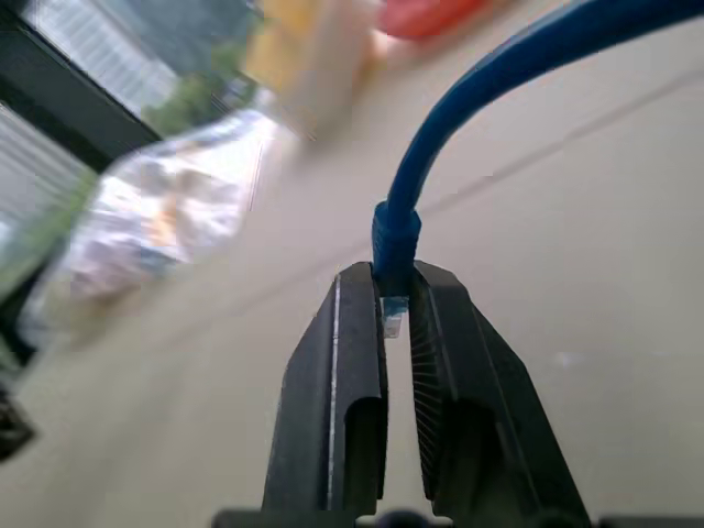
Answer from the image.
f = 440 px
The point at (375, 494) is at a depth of 6 cm.
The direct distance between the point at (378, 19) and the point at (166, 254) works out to 30 cm.
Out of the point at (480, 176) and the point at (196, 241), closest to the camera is the point at (480, 176).
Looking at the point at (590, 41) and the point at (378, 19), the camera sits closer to the point at (590, 41).
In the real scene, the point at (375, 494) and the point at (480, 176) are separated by 18 cm, point to point.
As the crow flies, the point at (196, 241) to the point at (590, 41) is 42 cm.
